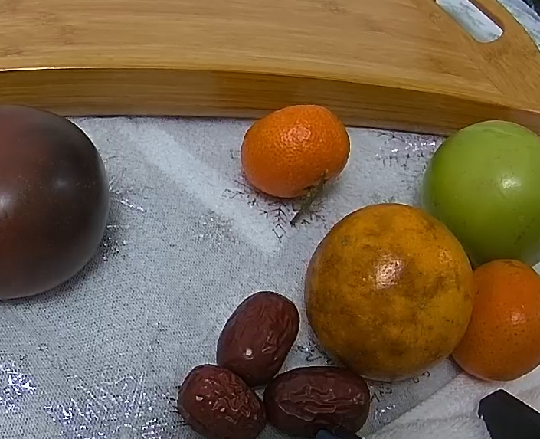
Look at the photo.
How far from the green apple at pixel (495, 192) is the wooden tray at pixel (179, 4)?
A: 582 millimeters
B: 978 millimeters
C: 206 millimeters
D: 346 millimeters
C

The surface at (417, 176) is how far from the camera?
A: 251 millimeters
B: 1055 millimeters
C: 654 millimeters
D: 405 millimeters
A

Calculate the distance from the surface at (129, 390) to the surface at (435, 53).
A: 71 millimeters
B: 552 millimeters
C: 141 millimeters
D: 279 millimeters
D

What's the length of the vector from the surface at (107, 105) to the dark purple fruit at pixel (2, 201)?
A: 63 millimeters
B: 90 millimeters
B

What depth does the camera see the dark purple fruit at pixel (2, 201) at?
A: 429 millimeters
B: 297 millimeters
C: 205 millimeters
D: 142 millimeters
D

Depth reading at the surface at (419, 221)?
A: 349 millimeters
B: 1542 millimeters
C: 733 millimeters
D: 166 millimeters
D

